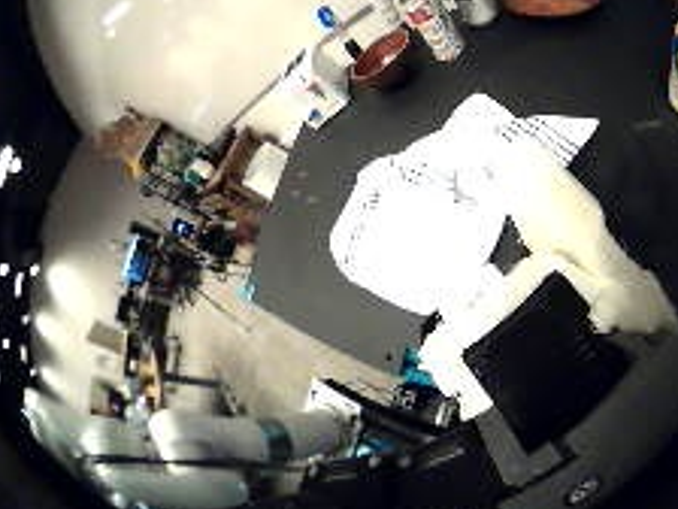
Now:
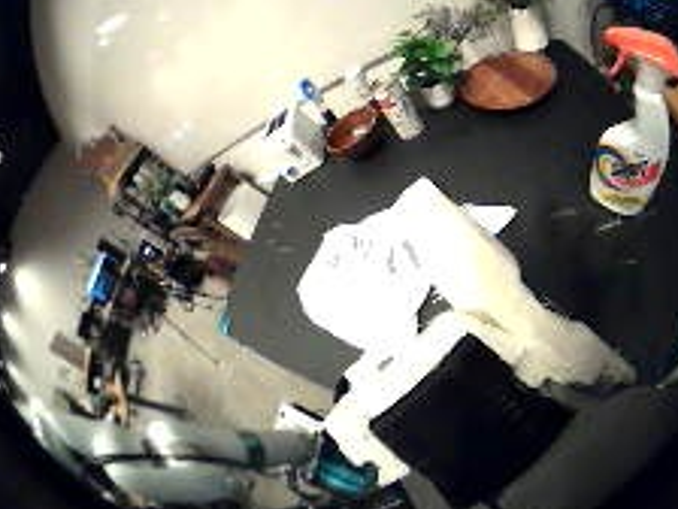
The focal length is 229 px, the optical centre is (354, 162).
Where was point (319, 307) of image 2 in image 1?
[356, 262]
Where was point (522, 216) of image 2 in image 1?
[602, 129]
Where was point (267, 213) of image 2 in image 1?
[290, 162]
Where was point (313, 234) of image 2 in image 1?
[342, 183]
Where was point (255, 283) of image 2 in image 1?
[280, 242]
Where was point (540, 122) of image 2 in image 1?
[598, 30]
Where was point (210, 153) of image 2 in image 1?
[230, 117]
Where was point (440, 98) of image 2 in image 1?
[481, 13]
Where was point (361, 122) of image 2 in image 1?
[391, 50]
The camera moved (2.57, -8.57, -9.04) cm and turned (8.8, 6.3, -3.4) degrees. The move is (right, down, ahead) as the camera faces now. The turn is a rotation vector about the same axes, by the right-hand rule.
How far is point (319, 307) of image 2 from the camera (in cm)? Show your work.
In image 1: (356, 262)
Lens distortion: too large to triangulate
Depth ≈ 41.8 cm
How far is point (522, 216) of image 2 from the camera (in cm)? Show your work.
In image 1: (602, 129)
Lens distortion: too large to triangulate
Depth ≈ 33.6 cm
